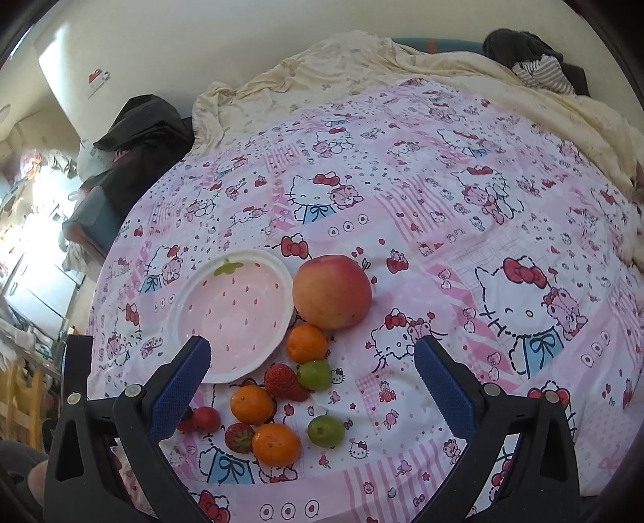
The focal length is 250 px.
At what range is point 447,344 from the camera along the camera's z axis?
19.7cm

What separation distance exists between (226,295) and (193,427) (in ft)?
0.643

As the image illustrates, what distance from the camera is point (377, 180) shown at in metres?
0.372

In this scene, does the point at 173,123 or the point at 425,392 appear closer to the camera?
the point at 425,392

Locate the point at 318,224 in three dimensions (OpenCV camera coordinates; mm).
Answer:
(10, -62, 354)

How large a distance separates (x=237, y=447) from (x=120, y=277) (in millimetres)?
438

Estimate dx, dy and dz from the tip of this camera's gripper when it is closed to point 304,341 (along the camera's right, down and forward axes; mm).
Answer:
(-8, 36, 107)

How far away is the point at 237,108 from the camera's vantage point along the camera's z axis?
108.6 centimetres

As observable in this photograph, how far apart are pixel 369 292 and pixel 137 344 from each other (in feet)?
1.243

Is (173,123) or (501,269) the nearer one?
(501,269)

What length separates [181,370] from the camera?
81 mm

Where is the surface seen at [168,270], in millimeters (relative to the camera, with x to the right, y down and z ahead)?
(-257, 6, 391)

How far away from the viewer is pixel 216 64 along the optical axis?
3.380 feet

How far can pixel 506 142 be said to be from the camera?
1.110ft

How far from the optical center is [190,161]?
2.470ft

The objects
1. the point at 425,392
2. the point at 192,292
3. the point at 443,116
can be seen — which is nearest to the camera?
the point at 425,392

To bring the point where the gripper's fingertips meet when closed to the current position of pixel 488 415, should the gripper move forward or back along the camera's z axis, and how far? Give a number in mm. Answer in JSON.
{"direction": "back", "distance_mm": 79}

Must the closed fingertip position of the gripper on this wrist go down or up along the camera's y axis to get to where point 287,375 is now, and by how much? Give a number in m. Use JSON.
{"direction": "down", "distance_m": 0.069}

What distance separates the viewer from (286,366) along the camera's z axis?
0.234 metres

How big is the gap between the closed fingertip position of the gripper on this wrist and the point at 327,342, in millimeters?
137

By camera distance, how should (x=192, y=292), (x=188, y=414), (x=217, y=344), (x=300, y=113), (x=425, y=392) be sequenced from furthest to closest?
1. (x=300, y=113)
2. (x=192, y=292)
3. (x=217, y=344)
4. (x=188, y=414)
5. (x=425, y=392)

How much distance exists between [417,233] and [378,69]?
3.622 ft

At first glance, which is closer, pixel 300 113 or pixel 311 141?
pixel 311 141

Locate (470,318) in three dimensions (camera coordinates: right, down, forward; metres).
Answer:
(0.152, 0.049, 0.200)

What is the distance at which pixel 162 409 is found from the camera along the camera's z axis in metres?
0.062

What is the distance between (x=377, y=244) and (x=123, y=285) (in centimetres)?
47.3

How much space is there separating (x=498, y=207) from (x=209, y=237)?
473 mm
